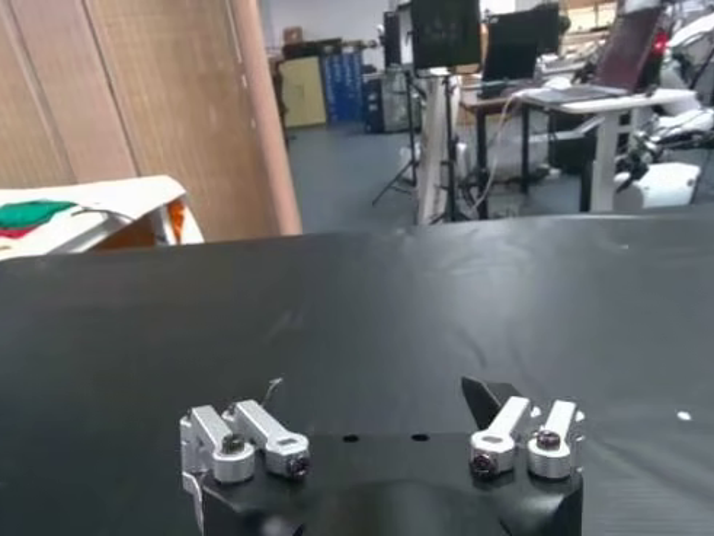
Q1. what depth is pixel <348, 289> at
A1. about 0.533 meters

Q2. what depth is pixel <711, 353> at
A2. about 0.356 meters

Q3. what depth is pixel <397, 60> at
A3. about 2.997 meters

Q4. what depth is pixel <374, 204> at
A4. about 3.553 meters

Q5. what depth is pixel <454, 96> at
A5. about 2.274 meters

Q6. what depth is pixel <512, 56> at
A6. about 2.984 meters

